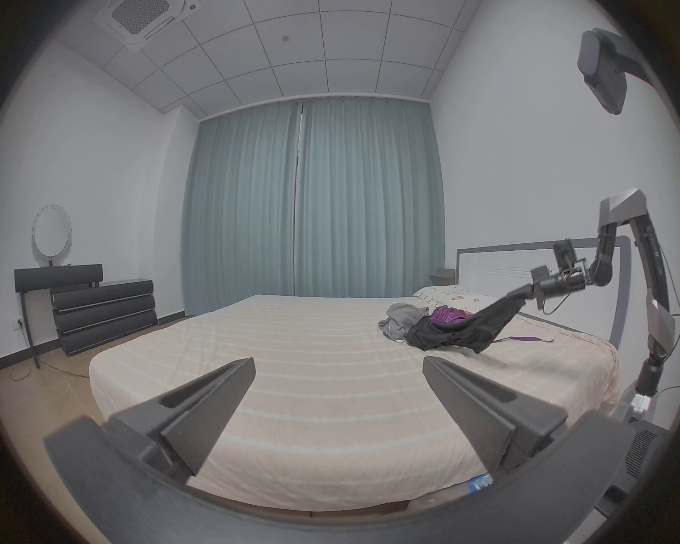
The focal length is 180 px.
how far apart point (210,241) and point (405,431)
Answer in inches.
99.3
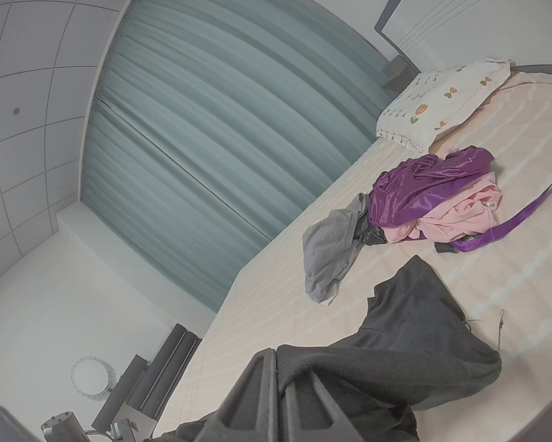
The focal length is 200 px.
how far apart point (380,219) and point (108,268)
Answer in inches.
120.1
